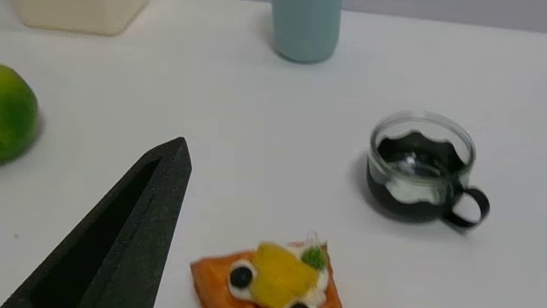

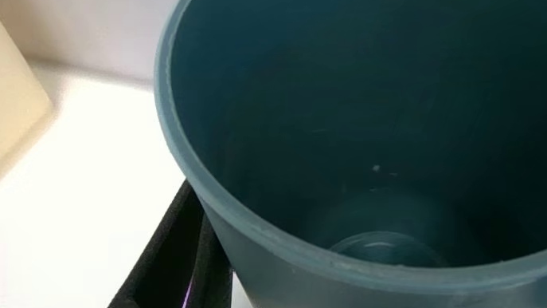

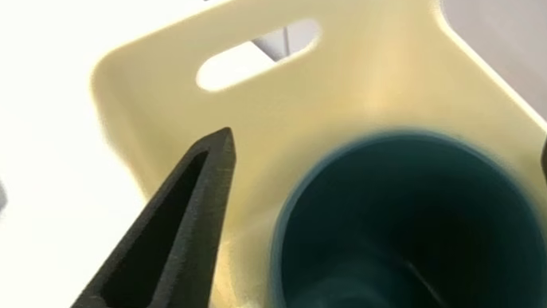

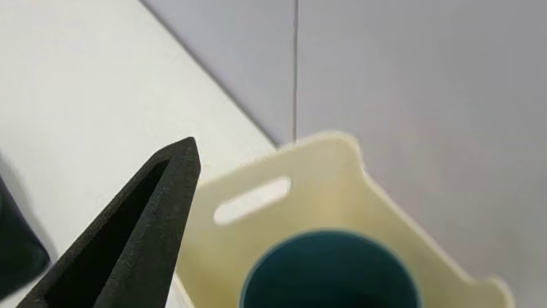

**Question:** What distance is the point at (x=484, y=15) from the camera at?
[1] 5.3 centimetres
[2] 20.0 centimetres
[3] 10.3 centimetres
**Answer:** 2

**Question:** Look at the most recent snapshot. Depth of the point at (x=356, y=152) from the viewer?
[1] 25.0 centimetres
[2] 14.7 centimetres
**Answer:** 1

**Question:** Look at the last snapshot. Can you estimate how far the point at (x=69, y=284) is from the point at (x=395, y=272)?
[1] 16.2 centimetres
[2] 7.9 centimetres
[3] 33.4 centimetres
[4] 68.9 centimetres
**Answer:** 1

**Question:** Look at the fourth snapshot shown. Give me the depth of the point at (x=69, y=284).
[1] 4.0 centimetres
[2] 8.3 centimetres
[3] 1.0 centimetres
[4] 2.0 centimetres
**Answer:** 2

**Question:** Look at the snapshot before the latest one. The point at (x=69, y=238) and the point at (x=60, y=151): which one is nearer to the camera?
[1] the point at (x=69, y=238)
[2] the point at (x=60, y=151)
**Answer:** 1

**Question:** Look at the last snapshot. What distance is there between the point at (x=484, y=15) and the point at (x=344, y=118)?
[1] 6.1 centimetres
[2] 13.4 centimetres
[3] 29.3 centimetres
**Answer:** 2

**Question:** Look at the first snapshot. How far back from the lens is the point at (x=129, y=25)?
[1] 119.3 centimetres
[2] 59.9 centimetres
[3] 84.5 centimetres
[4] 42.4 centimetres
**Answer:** 2

